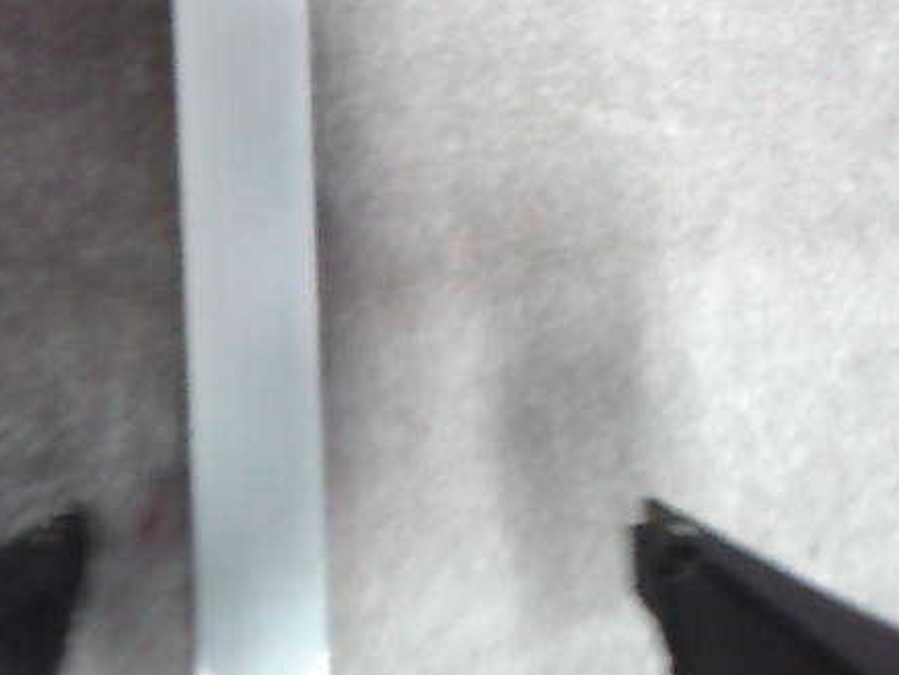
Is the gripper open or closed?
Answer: The gripper is open, with its two dark fingertips well apart.
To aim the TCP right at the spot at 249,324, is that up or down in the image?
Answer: up
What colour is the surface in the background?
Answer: The surface is a mottled light grey, looking darker on the left side.
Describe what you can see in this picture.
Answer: A long, flat, pale strip with straight edges runs from the top of the view down to the bottom, left of centre. Behind it is a soft-looking, fabric-like surface with blurry shadows. The dark tips of a gripper show at the lower left and lower right.
